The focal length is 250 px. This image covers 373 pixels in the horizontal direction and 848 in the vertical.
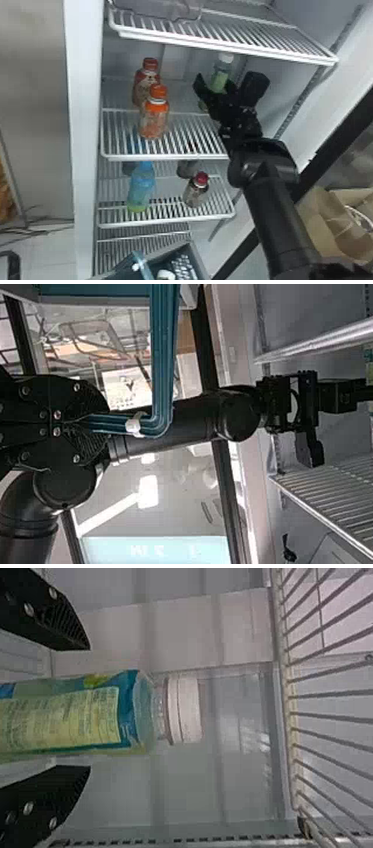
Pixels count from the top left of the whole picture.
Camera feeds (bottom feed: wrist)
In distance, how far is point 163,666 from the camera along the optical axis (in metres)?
0.295

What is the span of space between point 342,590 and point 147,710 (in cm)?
14.7

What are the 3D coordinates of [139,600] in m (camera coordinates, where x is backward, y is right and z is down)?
(-0.310, -0.059, -0.134)

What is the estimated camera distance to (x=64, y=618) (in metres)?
0.156

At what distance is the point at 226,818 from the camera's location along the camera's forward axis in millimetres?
315

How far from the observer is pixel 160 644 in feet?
0.965

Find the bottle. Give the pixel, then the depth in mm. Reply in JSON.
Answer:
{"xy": [48, 717], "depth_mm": 135}

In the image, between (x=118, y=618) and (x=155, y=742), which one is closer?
(x=155, y=742)

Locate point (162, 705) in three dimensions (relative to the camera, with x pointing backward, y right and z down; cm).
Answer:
(-14.4, -1.4, -0.2)

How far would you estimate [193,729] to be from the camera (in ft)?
0.465

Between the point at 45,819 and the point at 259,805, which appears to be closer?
the point at 45,819

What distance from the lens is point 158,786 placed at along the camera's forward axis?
319 mm

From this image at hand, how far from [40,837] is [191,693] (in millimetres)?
105

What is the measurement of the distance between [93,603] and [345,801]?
387 mm

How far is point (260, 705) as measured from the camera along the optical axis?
1.012 feet

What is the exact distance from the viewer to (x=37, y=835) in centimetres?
11.8

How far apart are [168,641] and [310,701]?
0.594 feet

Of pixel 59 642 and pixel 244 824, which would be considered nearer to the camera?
pixel 59 642
